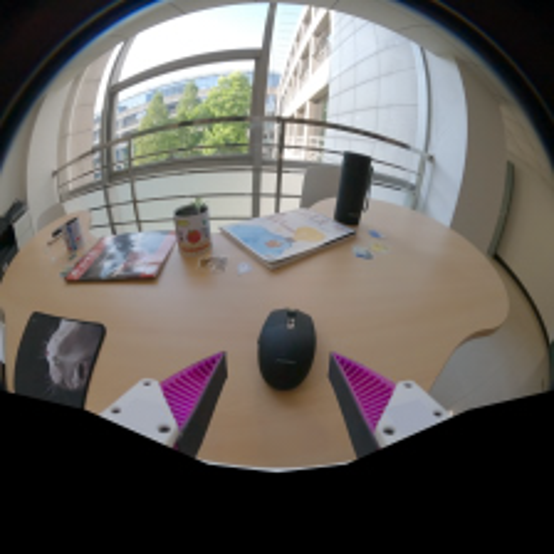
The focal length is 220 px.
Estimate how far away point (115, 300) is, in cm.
28.6
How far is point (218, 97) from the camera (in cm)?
121.6
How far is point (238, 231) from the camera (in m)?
0.48
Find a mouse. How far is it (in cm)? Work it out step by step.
Pixel: (288, 337)
Edges: (258, 349), (315, 349)
Size in pixels = 315 − 258 = 57 px
Physical size ≈ 6.0 cm
Distance = focal length × physical size ÷ size in pixels = 220 × 6.0 ÷ 57 = 23.2 cm
